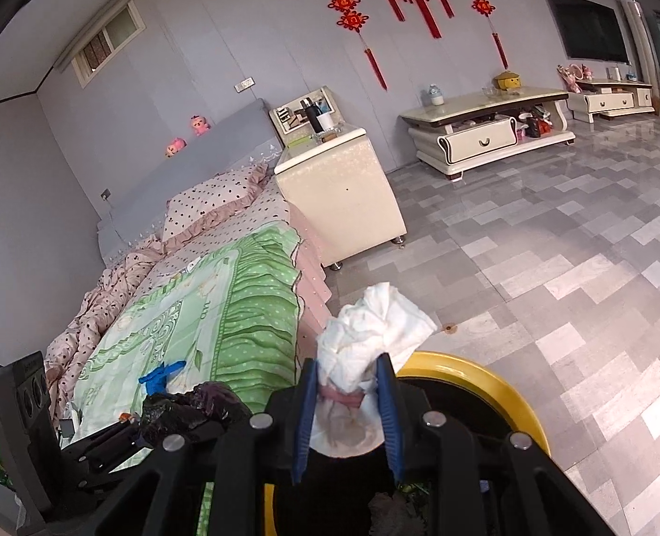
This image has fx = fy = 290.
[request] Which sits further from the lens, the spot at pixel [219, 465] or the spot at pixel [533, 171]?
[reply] spot at pixel [533, 171]
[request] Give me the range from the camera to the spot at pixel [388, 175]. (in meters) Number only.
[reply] 2.31
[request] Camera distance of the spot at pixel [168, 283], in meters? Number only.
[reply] 1.09
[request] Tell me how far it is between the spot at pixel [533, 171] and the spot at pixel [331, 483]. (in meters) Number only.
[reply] 2.00
